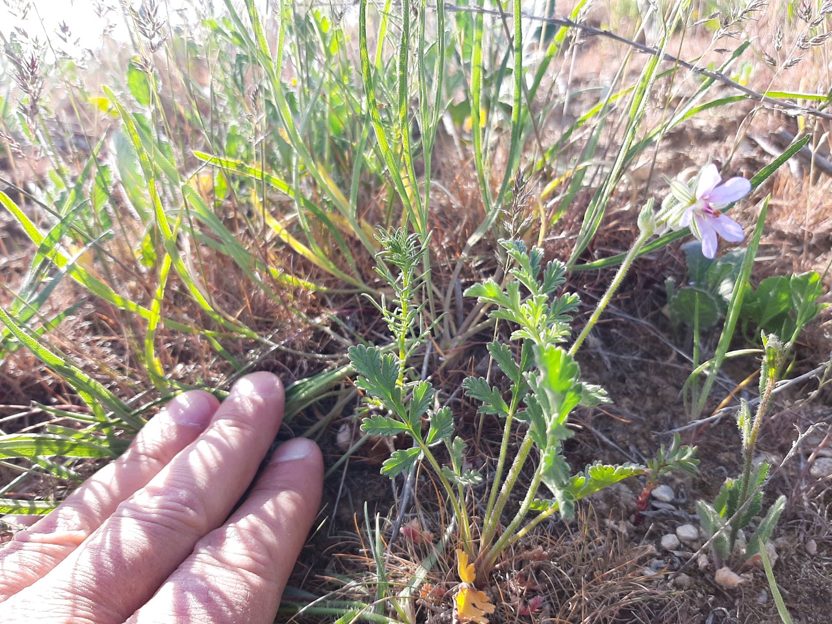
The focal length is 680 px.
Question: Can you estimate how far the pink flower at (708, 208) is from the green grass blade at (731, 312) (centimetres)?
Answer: 7.2

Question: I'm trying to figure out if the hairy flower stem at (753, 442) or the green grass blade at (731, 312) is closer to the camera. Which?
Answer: hairy flower stem

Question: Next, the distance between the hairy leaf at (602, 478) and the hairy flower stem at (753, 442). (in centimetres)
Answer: 6.6

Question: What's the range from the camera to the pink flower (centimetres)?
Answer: 21.8

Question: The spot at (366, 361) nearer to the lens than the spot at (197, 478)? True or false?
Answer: true

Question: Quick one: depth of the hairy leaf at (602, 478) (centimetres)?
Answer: 21.1

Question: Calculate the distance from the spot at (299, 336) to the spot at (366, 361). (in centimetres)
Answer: 12.1

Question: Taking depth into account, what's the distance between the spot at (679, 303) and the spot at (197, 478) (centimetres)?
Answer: 23.9

